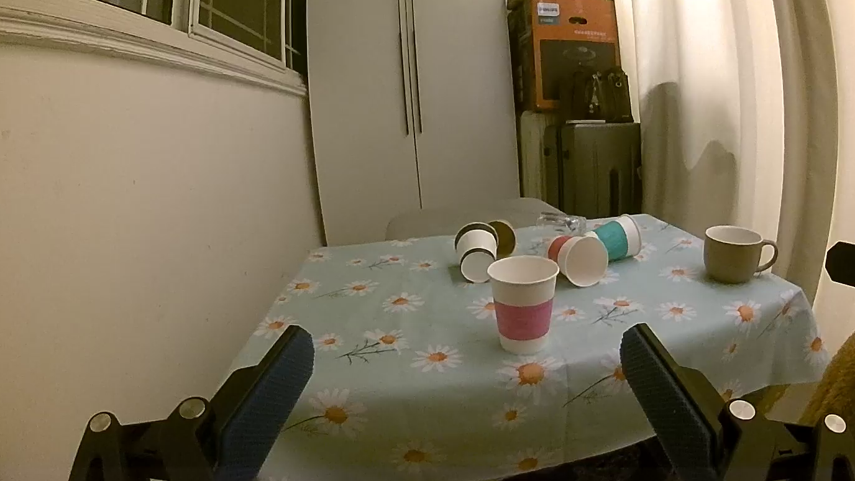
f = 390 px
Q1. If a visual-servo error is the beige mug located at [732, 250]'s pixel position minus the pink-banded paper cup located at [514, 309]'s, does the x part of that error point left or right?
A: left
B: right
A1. B

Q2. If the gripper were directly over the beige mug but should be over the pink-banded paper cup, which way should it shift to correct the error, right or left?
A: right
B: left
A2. B

